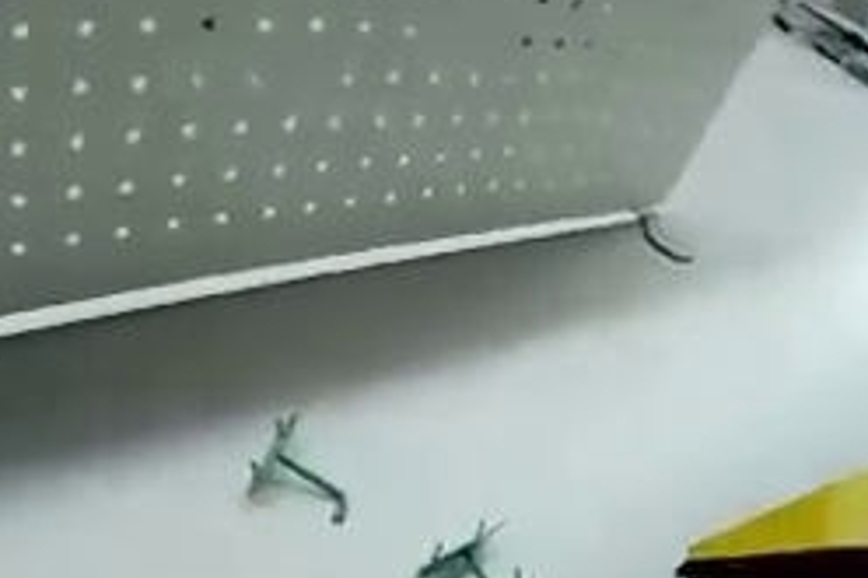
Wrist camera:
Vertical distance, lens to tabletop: 27.4 cm.
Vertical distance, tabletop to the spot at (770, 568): 17.2 cm.
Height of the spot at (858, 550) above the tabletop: 18.4 cm.
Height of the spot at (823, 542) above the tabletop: 18.1 cm.
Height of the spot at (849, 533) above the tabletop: 18.5 cm.
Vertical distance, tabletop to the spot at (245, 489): 0.0 cm.
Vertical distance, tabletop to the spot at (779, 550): 17.6 cm.
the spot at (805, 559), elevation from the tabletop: 17.8 cm.
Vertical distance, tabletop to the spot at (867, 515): 18.7 cm.
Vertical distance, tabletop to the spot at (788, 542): 17.7 cm.
